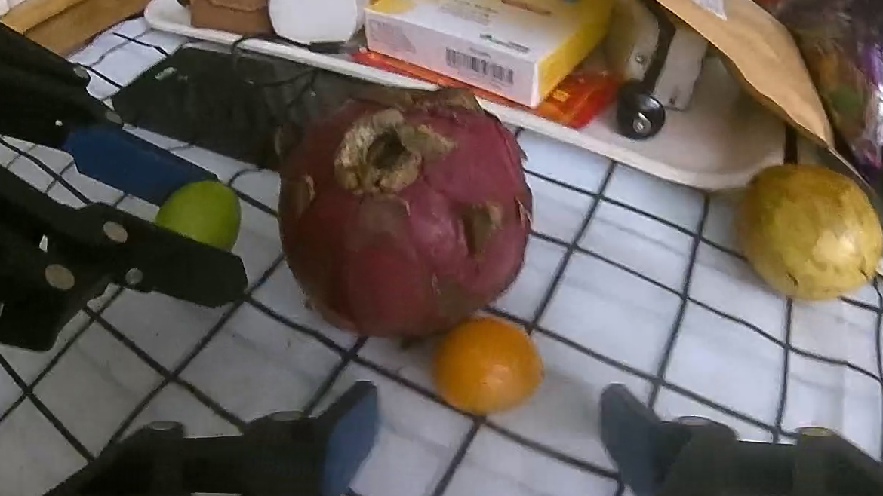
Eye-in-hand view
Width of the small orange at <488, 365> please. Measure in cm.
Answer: ~3 cm
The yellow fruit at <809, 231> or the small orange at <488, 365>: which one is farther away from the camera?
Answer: the yellow fruit
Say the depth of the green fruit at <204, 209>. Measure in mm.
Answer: ~159 mm
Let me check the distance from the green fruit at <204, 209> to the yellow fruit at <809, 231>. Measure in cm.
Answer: ~21 cm
